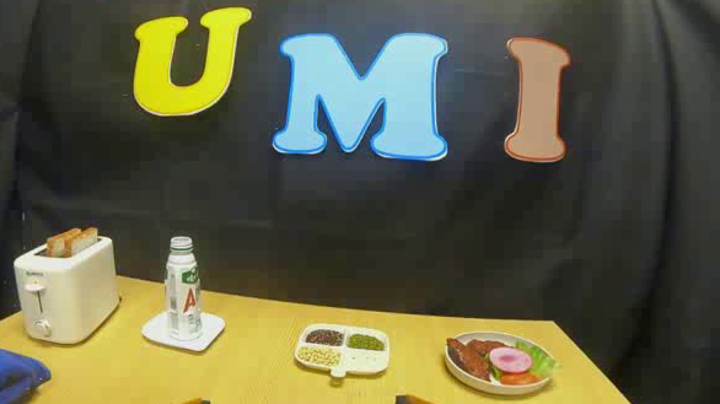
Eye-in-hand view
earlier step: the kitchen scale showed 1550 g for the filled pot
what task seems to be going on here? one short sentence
it looks like a breakfast or meal setup that the robot is about to work with.
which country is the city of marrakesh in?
morocco
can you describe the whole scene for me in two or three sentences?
a light wooden table holds a white toaster with bread in it, a bottle on a white coaster, a divided dish of what look like beans or grains, and a plate with brown food and some vegetables. behind it is a black cloth backdrop with big yellow, blue and brown letters spelling umi. something dark blue pokes in at the lower left.
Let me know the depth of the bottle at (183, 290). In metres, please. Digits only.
0.622
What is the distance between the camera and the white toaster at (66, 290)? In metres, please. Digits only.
0.519
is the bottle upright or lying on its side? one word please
upright
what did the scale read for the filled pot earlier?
1550 g
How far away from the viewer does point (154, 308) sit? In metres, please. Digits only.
0.739
